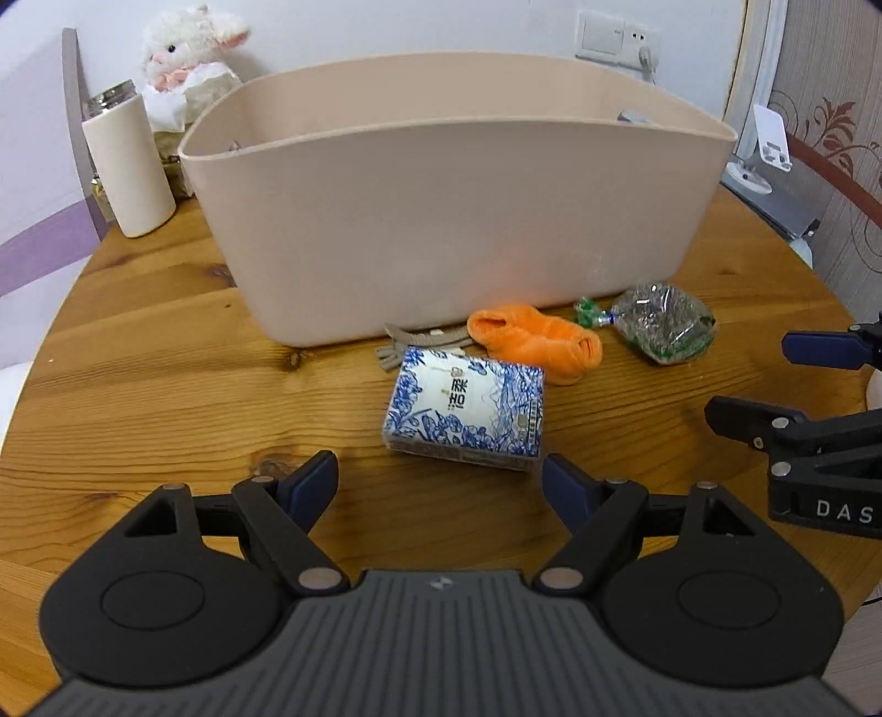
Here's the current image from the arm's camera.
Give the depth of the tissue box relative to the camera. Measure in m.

0.167 metres

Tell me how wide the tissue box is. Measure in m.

0.063 metres

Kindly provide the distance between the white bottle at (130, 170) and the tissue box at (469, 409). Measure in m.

0.365 metres

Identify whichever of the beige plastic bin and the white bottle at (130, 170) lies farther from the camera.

the white bottle

